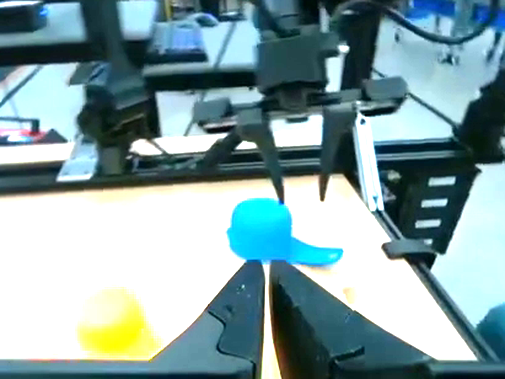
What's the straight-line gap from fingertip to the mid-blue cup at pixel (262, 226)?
~33.9 centimeters
